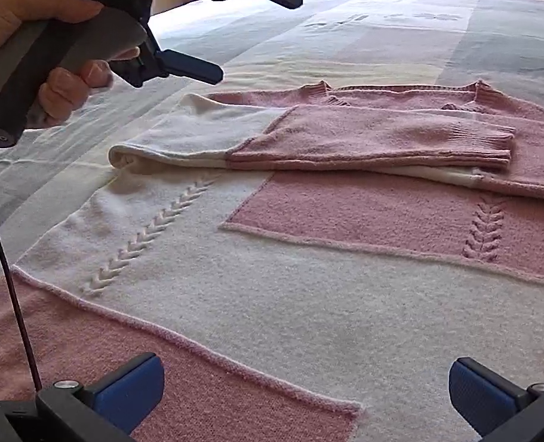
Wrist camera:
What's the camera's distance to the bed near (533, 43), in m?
Around 0.613 m.
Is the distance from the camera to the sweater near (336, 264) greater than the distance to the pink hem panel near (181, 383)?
Yes
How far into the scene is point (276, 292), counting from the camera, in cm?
Roughly 25.4 cm.
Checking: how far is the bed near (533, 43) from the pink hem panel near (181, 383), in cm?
approx 73.8 cm
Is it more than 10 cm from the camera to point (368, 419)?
Yes
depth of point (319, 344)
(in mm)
Point (319, 344) sits about 217 mm away.
